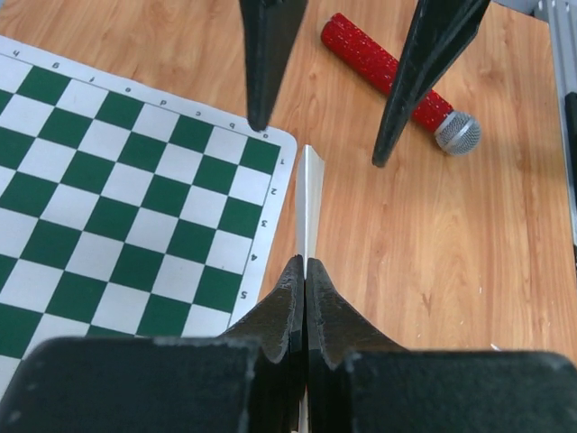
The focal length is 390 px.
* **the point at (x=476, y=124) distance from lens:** 0.444 m.
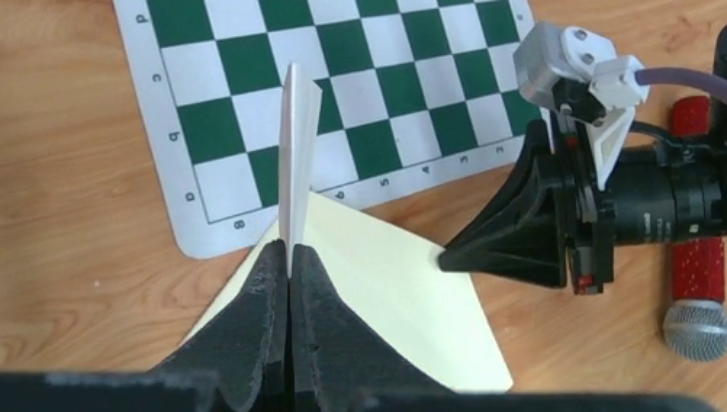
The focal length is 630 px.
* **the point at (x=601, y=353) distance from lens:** 0.540 m.
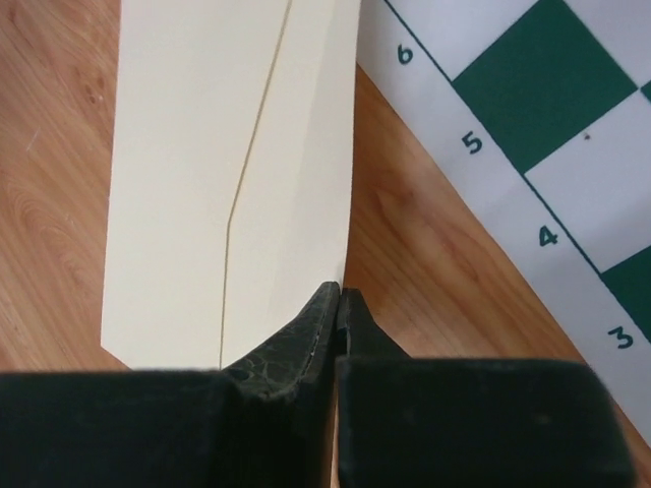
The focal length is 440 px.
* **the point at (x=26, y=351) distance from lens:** 0.321 m.
